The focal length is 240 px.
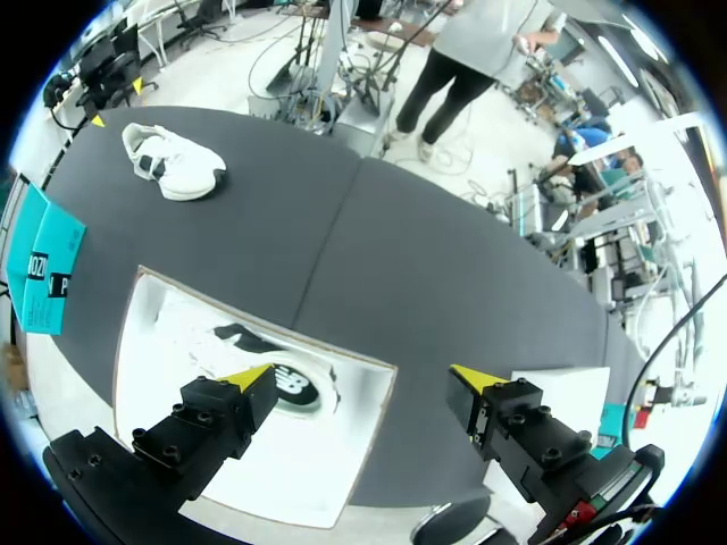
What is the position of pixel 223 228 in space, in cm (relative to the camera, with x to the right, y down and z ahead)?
(-24.3, -8.7, 35.3)

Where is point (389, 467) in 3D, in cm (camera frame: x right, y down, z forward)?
(4.4, 34.9, 34.3)

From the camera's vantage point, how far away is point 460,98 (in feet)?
3.094

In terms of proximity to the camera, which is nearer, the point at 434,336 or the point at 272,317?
the point at 272,317

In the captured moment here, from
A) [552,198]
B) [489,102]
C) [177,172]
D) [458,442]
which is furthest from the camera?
[489,102]

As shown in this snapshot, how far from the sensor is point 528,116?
217.2 centimetres

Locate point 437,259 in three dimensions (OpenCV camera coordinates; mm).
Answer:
(139, -38, 443)

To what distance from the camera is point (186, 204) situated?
0.341m

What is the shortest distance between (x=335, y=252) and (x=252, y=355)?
8.45 inches

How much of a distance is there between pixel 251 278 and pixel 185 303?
0.394 feet

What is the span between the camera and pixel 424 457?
362 mm

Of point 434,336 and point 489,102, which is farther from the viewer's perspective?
point 489,102

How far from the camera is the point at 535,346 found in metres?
0.478

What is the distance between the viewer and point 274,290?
14.13 inches

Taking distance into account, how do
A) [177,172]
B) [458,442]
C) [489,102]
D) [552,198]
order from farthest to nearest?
[489,102] > [552,198] > [458,442] > [177,172]

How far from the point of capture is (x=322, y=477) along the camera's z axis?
1.010 ft

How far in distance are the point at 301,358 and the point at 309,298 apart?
0.118m

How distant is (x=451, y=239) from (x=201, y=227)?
0.477 meters

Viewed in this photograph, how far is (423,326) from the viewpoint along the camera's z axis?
0.409 metres

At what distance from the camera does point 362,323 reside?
0.384 metres

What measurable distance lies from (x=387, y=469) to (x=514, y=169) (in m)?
2.263

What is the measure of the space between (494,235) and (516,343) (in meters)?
0.258

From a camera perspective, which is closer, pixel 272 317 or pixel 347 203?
pixel 272 317
